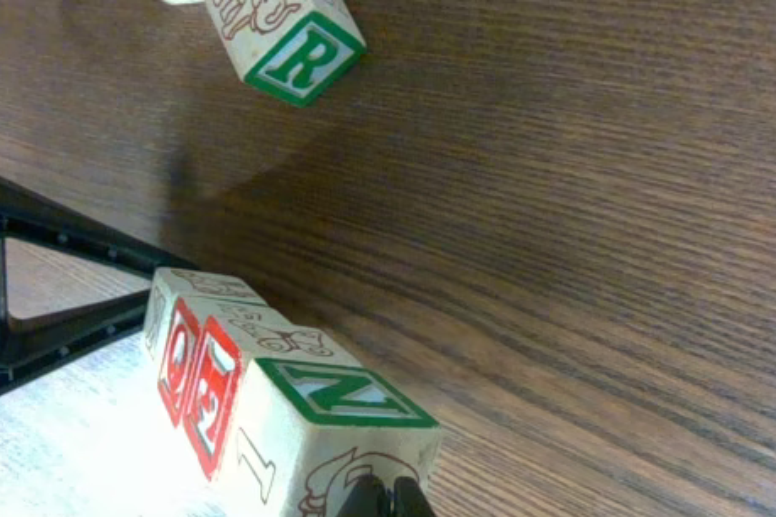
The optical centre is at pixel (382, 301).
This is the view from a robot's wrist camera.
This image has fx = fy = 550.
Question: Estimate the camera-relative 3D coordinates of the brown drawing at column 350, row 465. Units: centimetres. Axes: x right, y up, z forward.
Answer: (-0.5, -2.8, 9.3)

